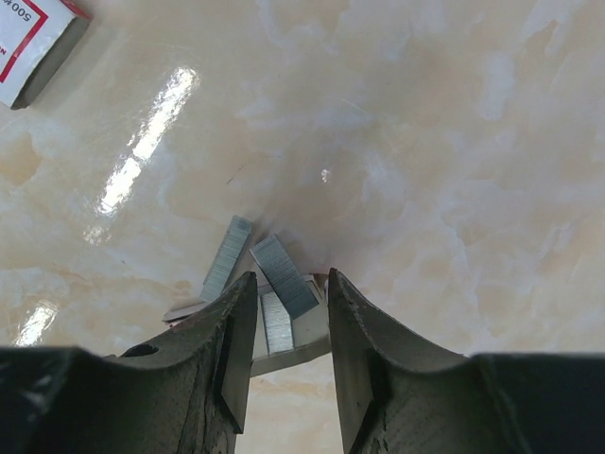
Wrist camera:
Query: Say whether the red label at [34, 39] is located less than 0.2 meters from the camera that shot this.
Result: yes
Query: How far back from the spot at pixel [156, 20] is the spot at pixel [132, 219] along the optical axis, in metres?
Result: 0.023 meters
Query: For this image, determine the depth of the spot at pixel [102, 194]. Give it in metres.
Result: 0.145 meters
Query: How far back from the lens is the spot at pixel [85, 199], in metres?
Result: 0.145 meters
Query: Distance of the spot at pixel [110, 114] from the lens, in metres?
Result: 0.135 meters
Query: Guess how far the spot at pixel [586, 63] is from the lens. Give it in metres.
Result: 0.147 meters
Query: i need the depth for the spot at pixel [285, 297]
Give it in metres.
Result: 0.149 meters
